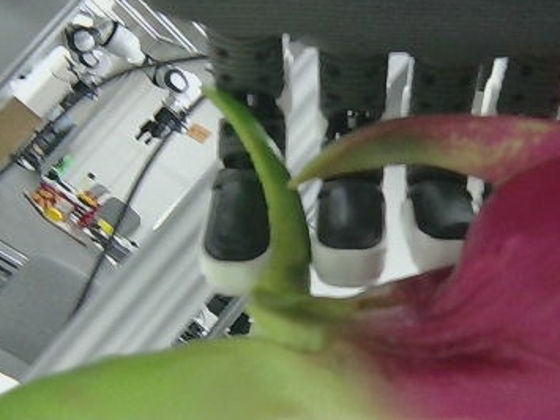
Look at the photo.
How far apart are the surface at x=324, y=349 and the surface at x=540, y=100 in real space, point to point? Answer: ~2.8 inches.
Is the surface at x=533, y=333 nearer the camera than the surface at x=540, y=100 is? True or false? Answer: True.
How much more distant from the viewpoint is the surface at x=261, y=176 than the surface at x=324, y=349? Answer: ~1.0 inches.
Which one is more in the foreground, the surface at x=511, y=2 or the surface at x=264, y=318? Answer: The surface at x=511, y=2.
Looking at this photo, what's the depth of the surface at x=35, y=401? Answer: ~5.4 inches.
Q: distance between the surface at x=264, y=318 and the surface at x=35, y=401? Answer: ~1.8 inches.
